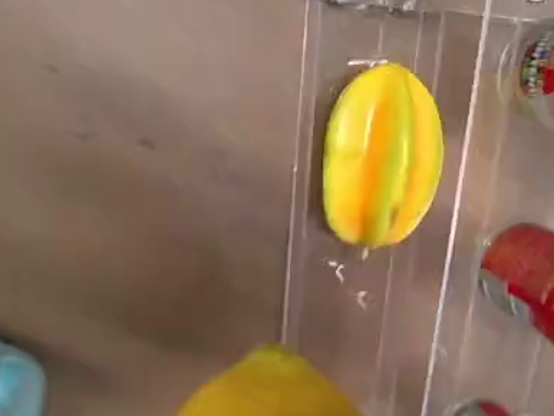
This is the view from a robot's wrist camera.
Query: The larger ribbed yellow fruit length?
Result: 10.2 centimetres
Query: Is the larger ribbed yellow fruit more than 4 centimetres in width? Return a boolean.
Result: true
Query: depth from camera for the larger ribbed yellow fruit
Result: 29.9 centimetres
